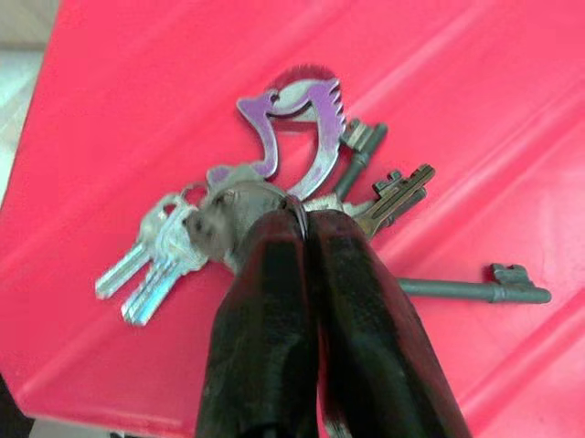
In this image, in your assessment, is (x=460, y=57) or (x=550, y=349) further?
(x=460, y=57)

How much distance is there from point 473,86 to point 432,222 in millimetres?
55

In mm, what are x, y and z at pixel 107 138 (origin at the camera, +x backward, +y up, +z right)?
(-159, 33, -80)

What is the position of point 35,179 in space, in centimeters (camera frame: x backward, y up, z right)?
(-16.1, 1.5, -11.2)

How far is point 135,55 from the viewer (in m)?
0.167

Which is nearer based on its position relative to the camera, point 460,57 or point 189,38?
point 460,57

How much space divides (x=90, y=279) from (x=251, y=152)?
82mm

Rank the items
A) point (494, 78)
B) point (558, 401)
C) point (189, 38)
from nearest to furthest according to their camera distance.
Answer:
point (558, 401)
point (494, 78)
point (189, 38)

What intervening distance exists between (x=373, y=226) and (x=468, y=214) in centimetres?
3.5

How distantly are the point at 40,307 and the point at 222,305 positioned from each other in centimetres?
12.4

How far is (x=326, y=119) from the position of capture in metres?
0.141

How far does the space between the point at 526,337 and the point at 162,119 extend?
15.8 centimetres

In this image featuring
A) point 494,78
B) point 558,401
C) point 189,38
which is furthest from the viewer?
point 189,38

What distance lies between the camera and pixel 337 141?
0.138 meters

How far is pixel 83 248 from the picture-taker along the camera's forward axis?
0.491 ft

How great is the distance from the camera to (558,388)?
0.114 meters

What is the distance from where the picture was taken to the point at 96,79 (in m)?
0.168

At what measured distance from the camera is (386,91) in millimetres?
143

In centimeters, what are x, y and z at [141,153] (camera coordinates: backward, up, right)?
(-15.4, 2.5, -6.3)

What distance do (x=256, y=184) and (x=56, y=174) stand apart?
0.305ft

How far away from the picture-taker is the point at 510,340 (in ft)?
0.389

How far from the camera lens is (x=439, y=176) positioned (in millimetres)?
133

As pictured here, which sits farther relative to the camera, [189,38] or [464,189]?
[189,38]
